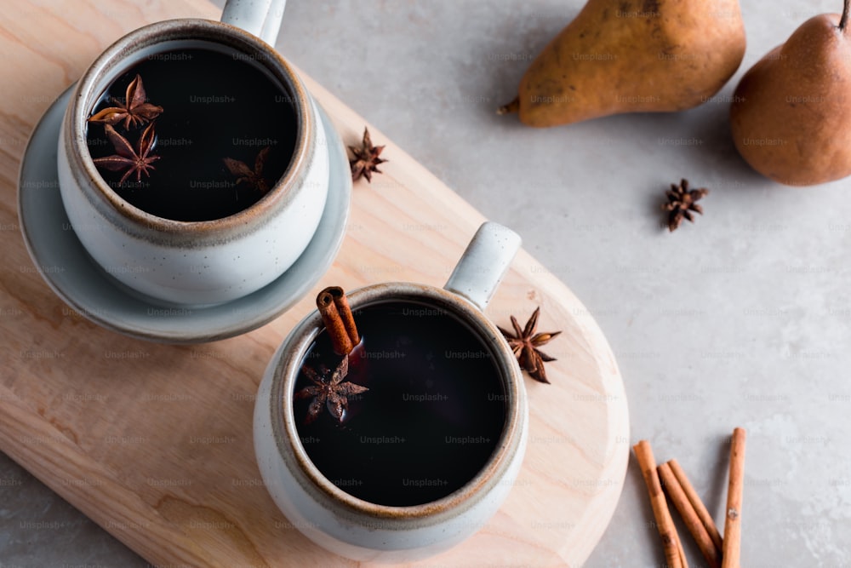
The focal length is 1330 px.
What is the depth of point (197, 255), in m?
0.450
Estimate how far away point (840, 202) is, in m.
0.691
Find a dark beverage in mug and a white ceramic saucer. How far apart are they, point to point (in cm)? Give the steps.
Dark beverage in mug: pixel (193, 134), depth: about 47.3 cm
White ceramic saucer: pixel (148, 312), depth: about 48.7 cm
Offset across the image: about 6.6 cm
Depth offset = 48.7 - 47.3 = 1.4 cm
Total distance = sqrt(offset across the image^2 + depth offset^2) = sqrt(6.6^2 + 1.4^2) = 6.7 cm
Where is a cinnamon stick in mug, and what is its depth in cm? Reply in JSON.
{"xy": [334, 323], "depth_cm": 44.5}
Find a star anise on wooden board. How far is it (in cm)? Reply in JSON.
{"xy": [530, 346], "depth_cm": 55.4}
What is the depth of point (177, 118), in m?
0.476
